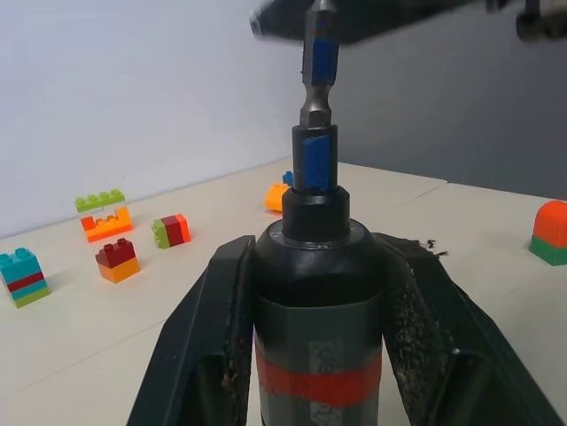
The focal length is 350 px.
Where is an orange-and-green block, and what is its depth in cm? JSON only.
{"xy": [547, 246], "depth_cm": 32.6}
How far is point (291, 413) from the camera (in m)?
0.086
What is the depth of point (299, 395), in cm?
8.3
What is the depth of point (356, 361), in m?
0.080
